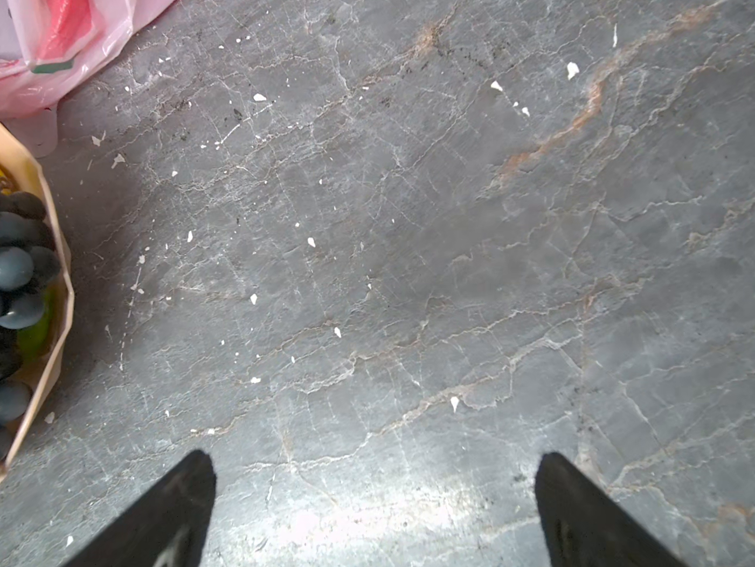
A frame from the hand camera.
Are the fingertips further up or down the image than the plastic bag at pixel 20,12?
Down.
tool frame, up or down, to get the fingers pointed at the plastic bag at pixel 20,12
Up.
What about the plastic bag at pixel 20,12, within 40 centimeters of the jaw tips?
Yes.
